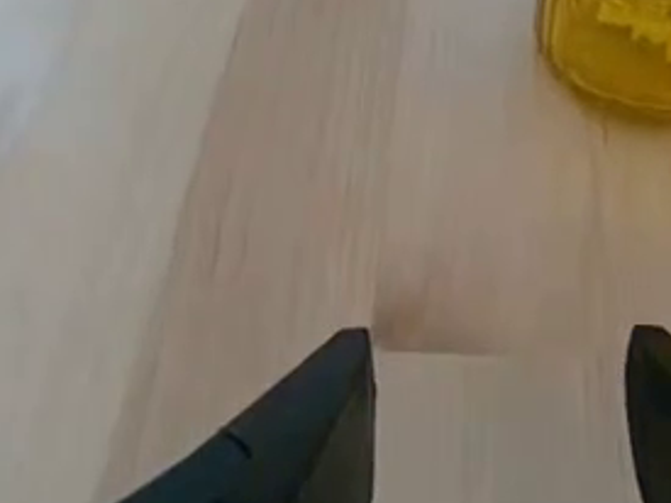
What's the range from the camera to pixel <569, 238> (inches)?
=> 7 inches
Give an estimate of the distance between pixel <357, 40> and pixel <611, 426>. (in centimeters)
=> 12 centimeters
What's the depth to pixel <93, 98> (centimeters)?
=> 21 centimeters
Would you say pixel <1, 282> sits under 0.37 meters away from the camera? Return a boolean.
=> true
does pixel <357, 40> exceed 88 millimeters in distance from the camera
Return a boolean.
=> true
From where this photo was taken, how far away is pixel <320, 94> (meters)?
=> 0.20 meters
